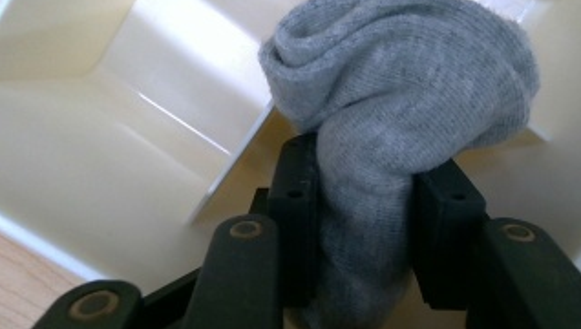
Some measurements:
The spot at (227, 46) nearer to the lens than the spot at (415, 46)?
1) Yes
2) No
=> 2)
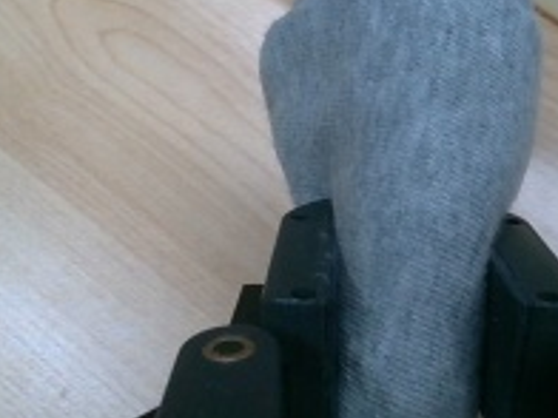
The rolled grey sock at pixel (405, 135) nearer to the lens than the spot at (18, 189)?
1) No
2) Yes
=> 2)
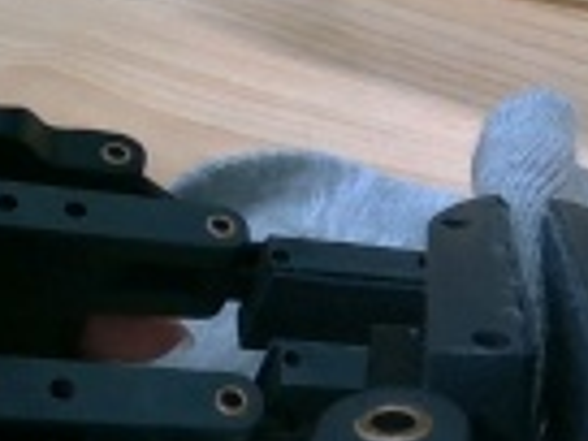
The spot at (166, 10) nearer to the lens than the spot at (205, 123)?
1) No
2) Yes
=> 1)
